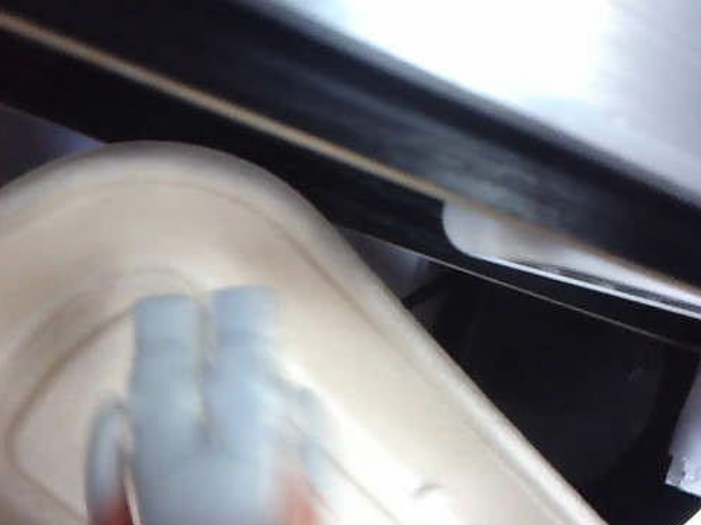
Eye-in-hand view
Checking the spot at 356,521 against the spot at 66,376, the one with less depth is the spot at 66,376.
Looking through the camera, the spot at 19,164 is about 0.149 m away.
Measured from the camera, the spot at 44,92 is 0.113 m away.
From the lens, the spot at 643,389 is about 0.204 m away.
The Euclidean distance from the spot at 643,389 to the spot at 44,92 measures 0.181 m.
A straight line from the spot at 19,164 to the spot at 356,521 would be 0.125 m long.
